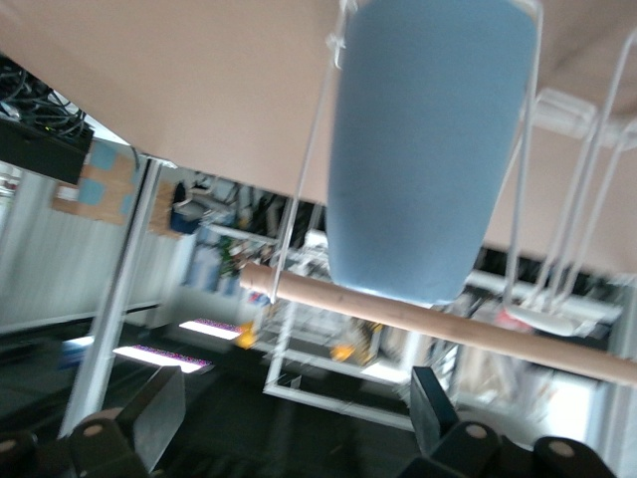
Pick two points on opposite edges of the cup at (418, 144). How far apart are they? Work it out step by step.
Actual size ≈ 9.0 cm
Endpoints: (333, 131), (509, 158)
Size in the image = √((509 − 333)² + (158 − 131)²) = 178 px
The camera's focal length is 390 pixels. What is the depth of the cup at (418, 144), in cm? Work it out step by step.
Depth = focal length × actual size / size in the image = 390 × 9.0 / 178 = 19.7 cm
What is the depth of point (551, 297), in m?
0.19
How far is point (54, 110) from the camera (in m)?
0.64
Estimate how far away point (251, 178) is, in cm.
83.8
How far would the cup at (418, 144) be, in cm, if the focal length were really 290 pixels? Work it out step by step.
Depth = focal length × actual size / size in the image = 290 × 9.0 / 178 = 14.7 cm
